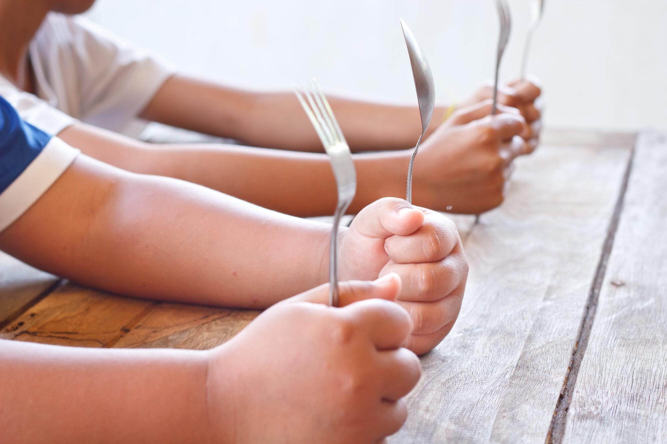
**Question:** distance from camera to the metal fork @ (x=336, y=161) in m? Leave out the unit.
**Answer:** 0.479

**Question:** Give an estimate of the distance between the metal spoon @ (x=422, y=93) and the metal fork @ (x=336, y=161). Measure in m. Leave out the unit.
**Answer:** 0.126

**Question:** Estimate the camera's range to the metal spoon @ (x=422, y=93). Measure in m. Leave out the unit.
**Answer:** 0.585

